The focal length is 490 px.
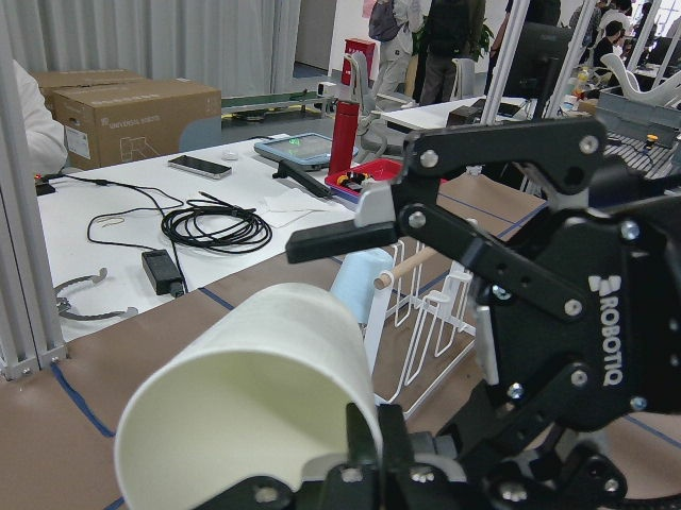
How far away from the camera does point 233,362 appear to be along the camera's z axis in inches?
7.90

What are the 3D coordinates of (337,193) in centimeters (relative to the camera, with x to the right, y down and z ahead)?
(-1.4, -16.8, 130.9)

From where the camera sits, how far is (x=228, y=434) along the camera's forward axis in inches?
7.14

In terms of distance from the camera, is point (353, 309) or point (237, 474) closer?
point (237, 474)

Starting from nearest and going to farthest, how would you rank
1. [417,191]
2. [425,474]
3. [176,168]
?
[425,474]
[417,191]
[176,168]

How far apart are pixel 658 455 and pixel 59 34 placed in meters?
3.66

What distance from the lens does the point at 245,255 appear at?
3.313ft

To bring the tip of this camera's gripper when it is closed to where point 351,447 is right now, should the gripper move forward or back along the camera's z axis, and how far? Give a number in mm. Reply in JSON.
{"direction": "back", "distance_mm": 31}

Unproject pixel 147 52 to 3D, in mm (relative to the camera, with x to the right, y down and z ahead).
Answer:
(-1411, -1477, 3553)

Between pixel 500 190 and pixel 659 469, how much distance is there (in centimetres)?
88.2

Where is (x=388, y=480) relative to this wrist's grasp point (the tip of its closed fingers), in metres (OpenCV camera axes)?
(-0.001, -0.001, -0.037)

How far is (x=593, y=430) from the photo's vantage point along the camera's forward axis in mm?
171

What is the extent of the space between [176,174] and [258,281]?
0.65 m

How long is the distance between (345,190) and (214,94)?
224.4cm

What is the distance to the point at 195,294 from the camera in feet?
2.45

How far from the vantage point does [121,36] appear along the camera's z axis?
11.046 feet

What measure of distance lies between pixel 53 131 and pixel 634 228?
162.2 centimetres

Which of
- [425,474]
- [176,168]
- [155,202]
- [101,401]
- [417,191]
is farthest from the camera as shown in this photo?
[176,168]

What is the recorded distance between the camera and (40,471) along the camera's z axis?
47.0cm

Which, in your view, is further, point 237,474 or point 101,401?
point 101,401

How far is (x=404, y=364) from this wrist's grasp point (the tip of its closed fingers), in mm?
488

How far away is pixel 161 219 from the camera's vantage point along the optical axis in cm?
108.7

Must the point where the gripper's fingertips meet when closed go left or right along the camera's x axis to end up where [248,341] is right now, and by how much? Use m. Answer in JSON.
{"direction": "left", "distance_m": 0.040}

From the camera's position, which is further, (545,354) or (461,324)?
(461,324)

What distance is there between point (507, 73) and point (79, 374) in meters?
1.16

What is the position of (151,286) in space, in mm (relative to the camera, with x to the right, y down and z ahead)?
(-339, 52, 874)

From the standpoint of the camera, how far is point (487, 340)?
0.17m
